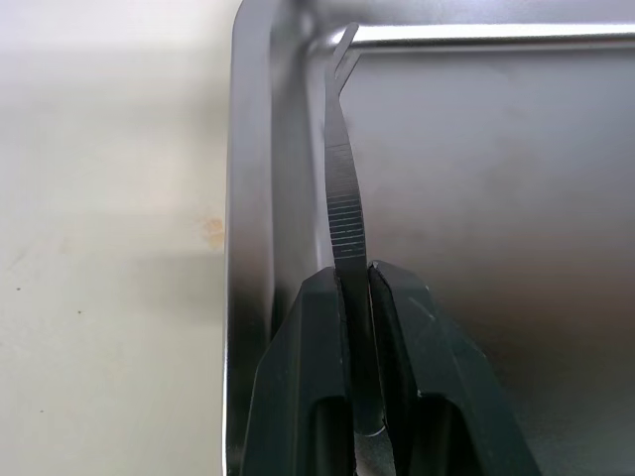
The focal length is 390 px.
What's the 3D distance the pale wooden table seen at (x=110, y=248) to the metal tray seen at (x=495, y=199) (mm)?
Straight line: 139 millimetres.

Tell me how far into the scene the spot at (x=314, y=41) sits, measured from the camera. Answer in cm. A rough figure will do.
It's about 16 centimetres away.

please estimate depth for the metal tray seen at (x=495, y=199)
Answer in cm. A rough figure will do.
14 centimetres or so.

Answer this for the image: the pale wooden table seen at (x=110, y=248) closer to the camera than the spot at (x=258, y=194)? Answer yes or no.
No.

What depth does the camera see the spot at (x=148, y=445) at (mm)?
Somewhere near 109 millimetres.

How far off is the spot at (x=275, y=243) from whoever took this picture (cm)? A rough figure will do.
Close to 11 centimetres.

